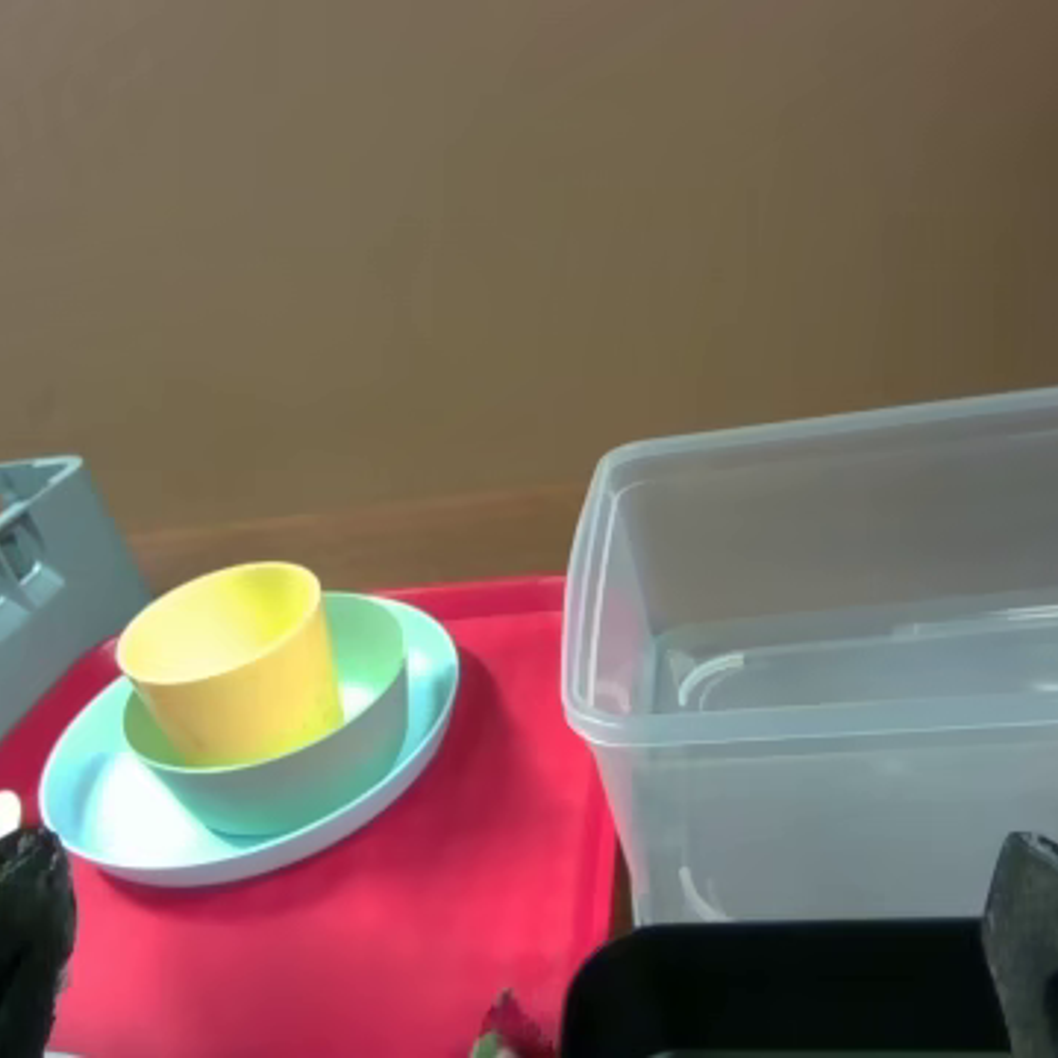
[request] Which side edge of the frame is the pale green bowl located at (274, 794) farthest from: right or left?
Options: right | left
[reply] right
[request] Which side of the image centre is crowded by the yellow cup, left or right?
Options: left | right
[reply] left
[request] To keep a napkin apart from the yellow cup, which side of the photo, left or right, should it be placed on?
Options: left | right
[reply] right
